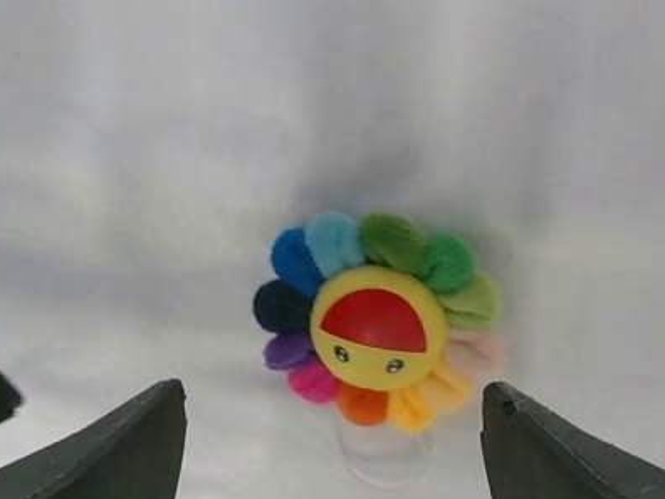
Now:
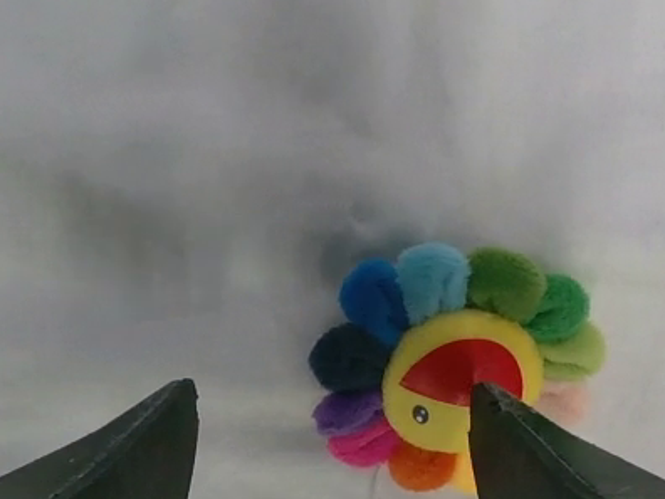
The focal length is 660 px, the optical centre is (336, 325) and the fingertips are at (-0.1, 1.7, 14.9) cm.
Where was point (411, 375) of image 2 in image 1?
[327, 320]
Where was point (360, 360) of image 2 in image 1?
[289, 308]
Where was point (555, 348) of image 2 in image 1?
[451, 298]
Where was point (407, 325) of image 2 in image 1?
[321, 279]
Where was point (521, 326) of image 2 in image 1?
[416, 279]
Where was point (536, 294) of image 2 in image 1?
[418, 251]
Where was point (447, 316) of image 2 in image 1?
[350, 271]
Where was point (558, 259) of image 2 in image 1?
[452, 221]
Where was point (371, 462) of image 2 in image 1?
[322, 400]
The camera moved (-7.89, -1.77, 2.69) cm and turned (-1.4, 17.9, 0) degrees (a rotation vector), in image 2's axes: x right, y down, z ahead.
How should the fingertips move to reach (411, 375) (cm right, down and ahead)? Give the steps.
Same point in image 1: (327, 320)
Lens distortion: small
Without the rotation = (327, 320) rotated by (1.4, -17.9, 0) degrees = (113, 303)
Disparity in x = 113 - 411 = -298 px
Pixels from centre = 113 - 336 = -223 px
Depth = (focal length * move right - pixels from centre * move ahead) / disparity = (660 * (-7.89) - (-223) * 2.69) / (-298) = (-5207.4 - (-599.87)) / (-298) = -4607.53 / (-298) = 15.5 cm
Right of the camera = (x - centre x) * depth / focal length = (411 - 336) * 15.5 / 660 = 1.8 cm
Down from the camera = (y - centre y) * depth / focal length = (375 - 325) * 15.5 / 660 = 1.2 cm
Offset = (right, down, depth) - fingertips = (1.8, 1.2, 15.5) - (-0.1, 1.7, 14.9) = (1.9, -0.5, 0.6) cm
Between the fingers? maybe
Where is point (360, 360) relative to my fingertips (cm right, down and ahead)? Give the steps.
Same point in image 1: (289, 308)
Lens distortion: small
Without the rotation = (289, 308) rotated by (1.4, -17.9, 0) degrees = (70, 290)
Disparity in x = 70 - 360 = -290 px
Pixels from centre = 70 - 336 = -266 px
Depth = (focal length * move right - pixels from centre * move ahead) / disparity = (660 * (-7.89) - (-266) * 2.69) / (-290) = (-5207.4 - (-715.54)) / (-290) = -4491.86 / (-290) = 15.5 cm
Right of the camera = (x - centre x) * depth / focal length = (360 - 336) * 15.5 / 660 = 0.6 cm
Down from the camera = (y - centre y) * depth / focal length = (360 - 325) * 15.5 / 660 = 0.8 cm
Offset = (right, down, depth) - fingertips = (0.6, 0.8, 15.5) - (-0.1, 1.7, 14.9) = (0.7, -0.9, 0.6) cm
Between the fingers? maybe
